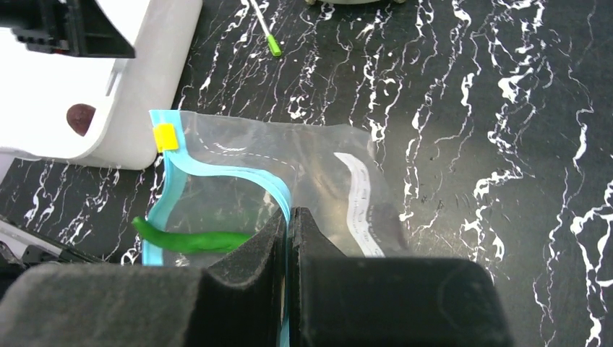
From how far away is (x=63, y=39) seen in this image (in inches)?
12.93

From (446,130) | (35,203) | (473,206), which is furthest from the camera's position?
(35,203)

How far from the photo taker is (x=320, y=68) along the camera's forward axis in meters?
0.51

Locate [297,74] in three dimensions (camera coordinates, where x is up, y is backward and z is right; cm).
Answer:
(17.0, -51.7, -1.6)

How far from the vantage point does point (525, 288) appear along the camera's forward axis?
353mm

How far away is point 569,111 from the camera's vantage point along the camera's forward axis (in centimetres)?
39.5

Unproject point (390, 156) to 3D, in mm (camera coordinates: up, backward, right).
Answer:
(28, -438, 117)

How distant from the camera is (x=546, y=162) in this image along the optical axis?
1.263ft

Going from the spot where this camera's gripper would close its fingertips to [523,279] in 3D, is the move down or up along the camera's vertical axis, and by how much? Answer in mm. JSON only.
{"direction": "down", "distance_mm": 101}

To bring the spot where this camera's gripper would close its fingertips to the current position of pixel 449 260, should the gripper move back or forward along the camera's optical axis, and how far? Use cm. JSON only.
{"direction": "back", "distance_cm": 11.5}

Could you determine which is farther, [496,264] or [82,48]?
[496,264]

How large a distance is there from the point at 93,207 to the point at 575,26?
0.80 metres

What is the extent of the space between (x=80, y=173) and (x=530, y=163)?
72.6cm

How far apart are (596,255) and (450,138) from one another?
204mm

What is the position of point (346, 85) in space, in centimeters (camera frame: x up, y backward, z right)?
(14.2, -48.8, 6.2)

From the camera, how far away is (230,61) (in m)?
0.56

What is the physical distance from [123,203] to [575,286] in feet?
2.11

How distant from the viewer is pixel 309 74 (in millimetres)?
512

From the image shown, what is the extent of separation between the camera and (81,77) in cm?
64.7

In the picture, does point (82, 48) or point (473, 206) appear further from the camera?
point (473, 206)

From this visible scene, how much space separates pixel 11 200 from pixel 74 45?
1.531ft

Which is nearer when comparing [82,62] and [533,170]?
[533,170]

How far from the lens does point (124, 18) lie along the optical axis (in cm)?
65.5

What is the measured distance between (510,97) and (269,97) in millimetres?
352

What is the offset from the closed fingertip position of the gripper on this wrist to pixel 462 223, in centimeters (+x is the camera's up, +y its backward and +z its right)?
(-4.1, -24.1, 20.2)

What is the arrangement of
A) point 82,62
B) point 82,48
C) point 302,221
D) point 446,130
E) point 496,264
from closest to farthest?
1. point 302,221
2. point 82,48
3. point 496,264
4. point 446,130
5. point 82,62

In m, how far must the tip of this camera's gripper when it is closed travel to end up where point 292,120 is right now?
0.36
